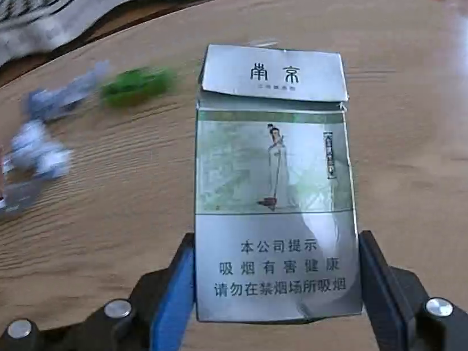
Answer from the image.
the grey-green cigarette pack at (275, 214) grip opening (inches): 2.0
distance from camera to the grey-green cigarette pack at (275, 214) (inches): 4.2
